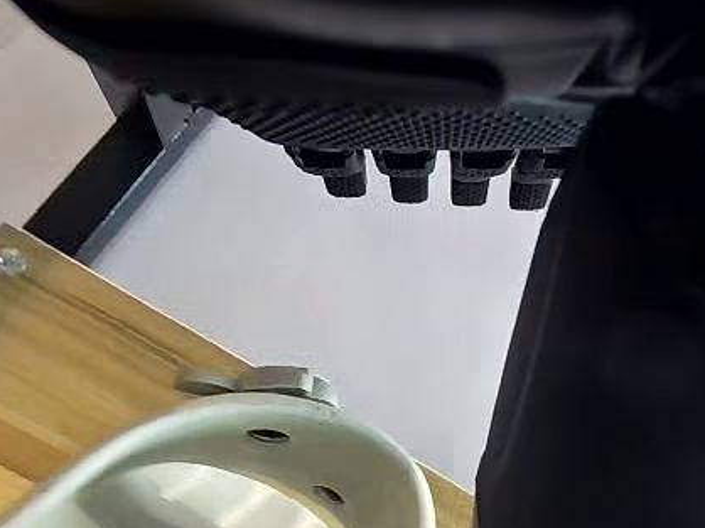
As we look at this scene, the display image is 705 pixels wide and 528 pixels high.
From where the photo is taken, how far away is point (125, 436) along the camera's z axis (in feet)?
0.42

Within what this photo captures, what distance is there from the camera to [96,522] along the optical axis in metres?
0.14

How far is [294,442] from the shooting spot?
124mm

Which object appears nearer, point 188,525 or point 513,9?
point 513,9

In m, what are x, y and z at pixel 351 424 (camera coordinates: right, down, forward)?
(0.000, 0.037, 0.118)

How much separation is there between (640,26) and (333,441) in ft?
0.35

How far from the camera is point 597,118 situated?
44mm

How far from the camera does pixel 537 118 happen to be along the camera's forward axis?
1.98 inches

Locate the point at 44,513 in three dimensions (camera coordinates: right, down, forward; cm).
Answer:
(-6.7, 5.5, 12.6)

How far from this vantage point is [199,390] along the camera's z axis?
208mm

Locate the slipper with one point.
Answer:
[226, 506]

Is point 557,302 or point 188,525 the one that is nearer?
point 557,302

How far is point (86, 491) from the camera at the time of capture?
139 millimetres

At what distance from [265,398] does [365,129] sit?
77 mm

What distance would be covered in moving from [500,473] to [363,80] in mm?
44

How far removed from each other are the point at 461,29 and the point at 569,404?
0.04 meters

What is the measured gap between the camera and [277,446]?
0.13 meters

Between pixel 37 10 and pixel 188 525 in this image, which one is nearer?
pixel 37 10
